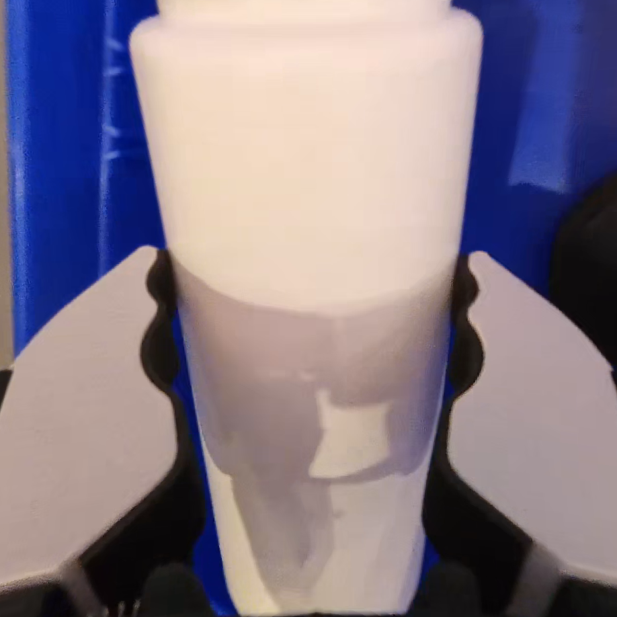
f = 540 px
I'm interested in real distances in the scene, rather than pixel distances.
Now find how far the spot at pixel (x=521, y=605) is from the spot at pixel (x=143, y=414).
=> Approximately 2.2in.
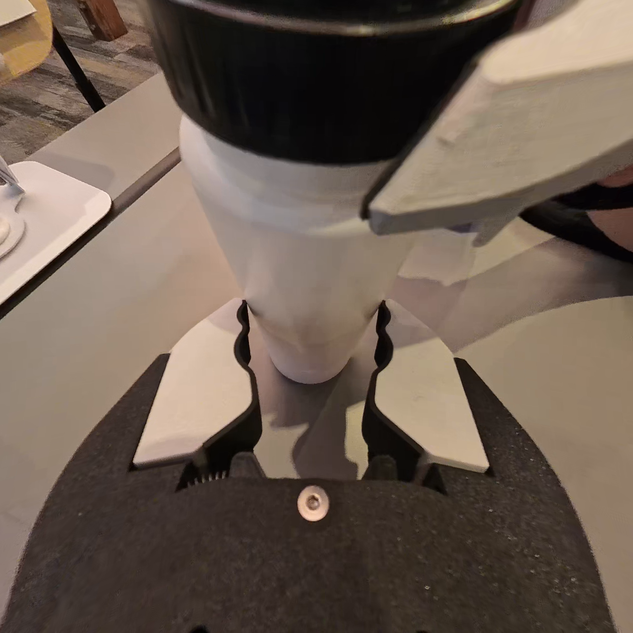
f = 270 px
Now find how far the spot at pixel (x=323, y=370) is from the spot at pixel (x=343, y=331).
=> Approximately 2.5in.
